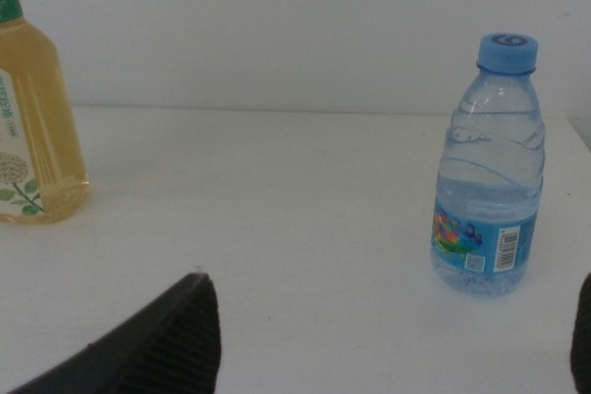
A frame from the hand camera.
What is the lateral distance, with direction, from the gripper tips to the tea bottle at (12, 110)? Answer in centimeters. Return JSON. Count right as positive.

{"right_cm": -24.7}

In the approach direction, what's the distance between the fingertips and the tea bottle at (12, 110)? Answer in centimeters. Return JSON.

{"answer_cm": 28.1}

